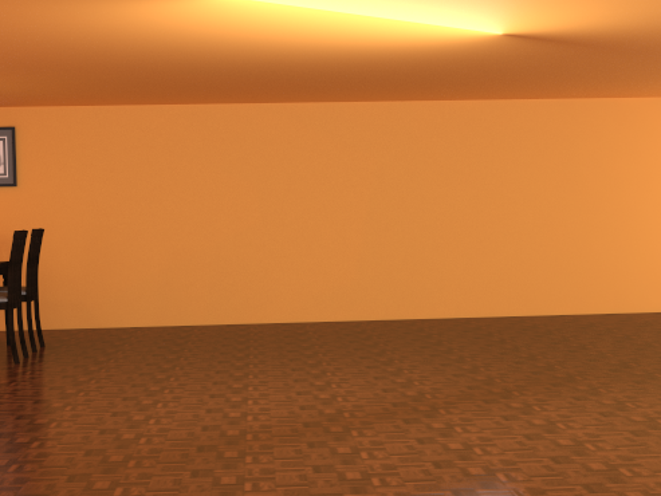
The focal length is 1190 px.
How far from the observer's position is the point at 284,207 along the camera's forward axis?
30.4 ft

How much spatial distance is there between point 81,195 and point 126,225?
419mm

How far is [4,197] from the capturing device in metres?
9.13

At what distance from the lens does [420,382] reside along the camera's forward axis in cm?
605

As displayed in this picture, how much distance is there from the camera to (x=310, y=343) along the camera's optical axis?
786 cm

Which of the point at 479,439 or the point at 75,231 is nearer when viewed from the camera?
the point at 479,439

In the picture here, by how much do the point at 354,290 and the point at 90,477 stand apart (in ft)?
17.6

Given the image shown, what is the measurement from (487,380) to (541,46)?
1749mm

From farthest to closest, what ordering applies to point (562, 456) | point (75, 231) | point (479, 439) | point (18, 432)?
point (75, 231)
point (18, 432)
point (479, 439)
point (562, 456)

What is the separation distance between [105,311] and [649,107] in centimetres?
458

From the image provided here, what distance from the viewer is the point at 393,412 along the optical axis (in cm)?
522

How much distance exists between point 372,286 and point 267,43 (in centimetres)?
378

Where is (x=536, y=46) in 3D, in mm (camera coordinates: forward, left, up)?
(6157, -1070, 1046)

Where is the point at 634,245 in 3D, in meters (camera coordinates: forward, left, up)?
(9.46, -2.43, 0.02)

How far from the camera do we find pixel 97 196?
9.18 meters

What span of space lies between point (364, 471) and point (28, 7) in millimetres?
2228

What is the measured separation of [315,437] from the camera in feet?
15.4

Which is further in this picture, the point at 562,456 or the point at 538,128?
the point at 538,128

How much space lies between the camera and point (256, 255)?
927 cm

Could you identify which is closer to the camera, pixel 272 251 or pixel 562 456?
pixel 562 456

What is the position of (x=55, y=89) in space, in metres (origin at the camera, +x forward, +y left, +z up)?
(7.84, 1.81, 1.04)

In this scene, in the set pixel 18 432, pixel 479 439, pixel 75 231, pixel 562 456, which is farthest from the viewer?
pixel 75 231

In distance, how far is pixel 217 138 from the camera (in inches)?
363
